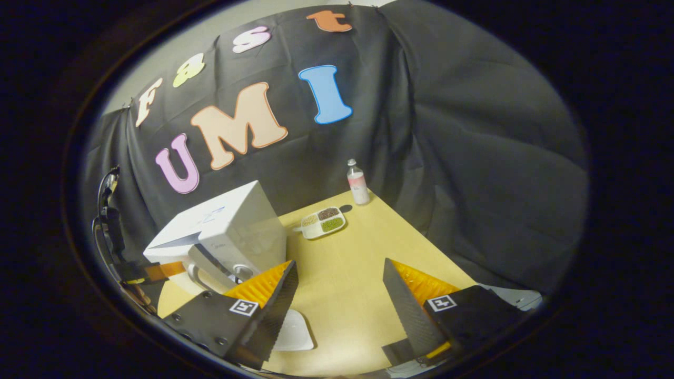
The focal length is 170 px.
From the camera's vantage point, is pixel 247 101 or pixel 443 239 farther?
pixel 443 239

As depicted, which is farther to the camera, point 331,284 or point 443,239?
point 443,239

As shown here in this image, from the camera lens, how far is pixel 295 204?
2.387ft

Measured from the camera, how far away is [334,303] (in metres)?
0.290

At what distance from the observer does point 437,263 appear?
29.0 cm

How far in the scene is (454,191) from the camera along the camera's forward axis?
2.123 ft

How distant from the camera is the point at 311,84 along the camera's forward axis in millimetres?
525

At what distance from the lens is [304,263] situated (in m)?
0.426

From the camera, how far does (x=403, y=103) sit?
0.616m

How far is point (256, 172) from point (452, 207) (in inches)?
36.23

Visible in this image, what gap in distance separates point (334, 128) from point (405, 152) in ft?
1.189

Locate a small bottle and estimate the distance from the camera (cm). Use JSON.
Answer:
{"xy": [357, 181], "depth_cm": 56.6}

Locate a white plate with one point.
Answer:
[292,334]

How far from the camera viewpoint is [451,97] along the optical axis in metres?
0.437

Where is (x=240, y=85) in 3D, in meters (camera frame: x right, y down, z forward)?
(-0.389, -0.501, 0.452)

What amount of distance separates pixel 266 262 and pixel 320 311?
17.1 cm

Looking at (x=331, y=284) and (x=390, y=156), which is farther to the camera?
(x=390, y=156)

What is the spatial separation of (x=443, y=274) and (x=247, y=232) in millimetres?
418

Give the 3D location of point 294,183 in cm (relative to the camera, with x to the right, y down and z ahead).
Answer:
(-18.0, -5.2, 68.8)
